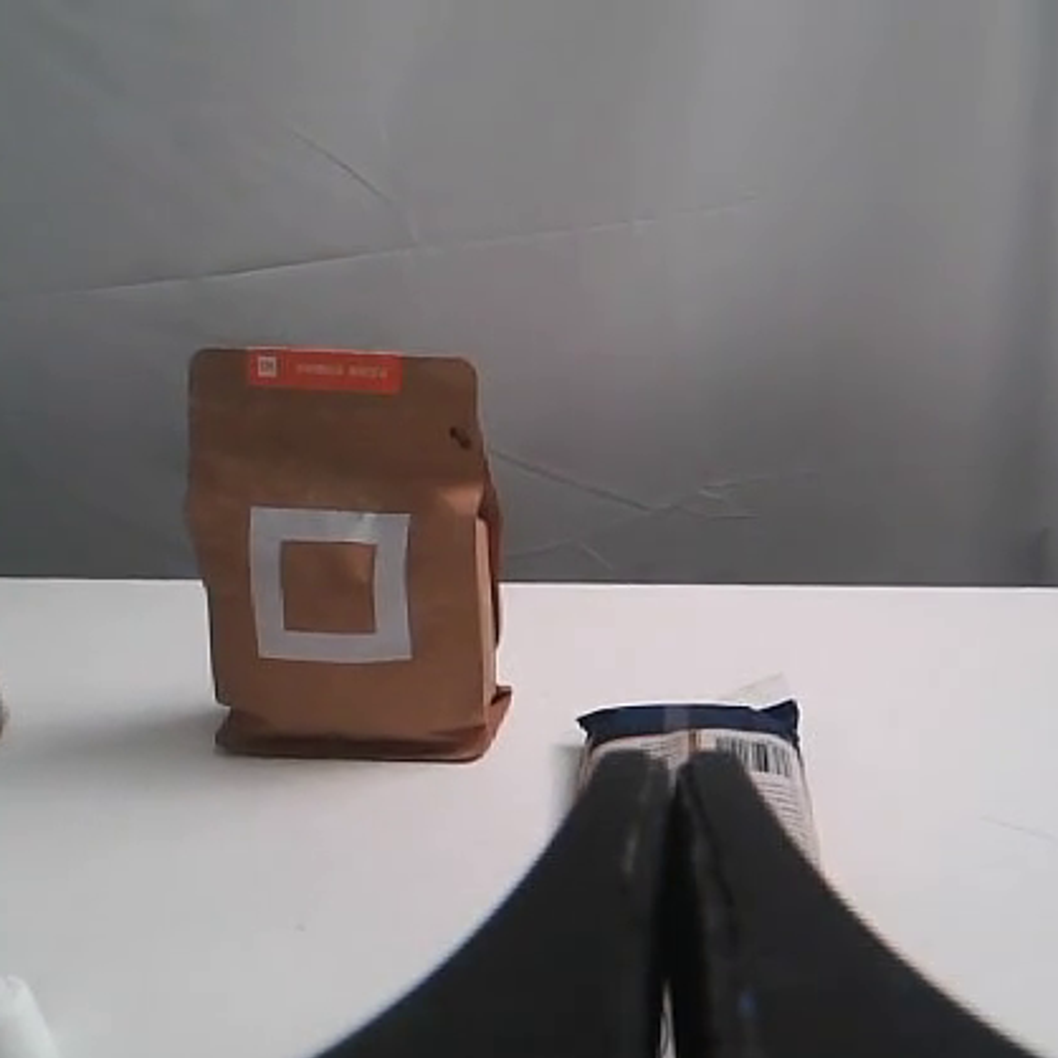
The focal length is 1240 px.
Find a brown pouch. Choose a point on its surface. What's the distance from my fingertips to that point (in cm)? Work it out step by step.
Where the fingertips would meet: at (668, 909), depth ≈ 12.0 cm
Brown pouch: at (342, 504), depth ≈ 54.4 cm
Ahead = object depth - fingertip depth = 54.4 - 12.0 = 42.4 cm
Right of the fingertips ≈ -13.6 cm
Down from the fingertips ≈ -5.7 cm
Distance = sqrt(ahead^2 + right^2 + down^2) = sqrt(42.4^2 + (-13.6)^2 + (-5.7)^2) = 44.9 cm
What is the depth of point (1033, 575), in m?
1.035
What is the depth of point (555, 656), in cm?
66.3
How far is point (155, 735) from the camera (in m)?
0.597
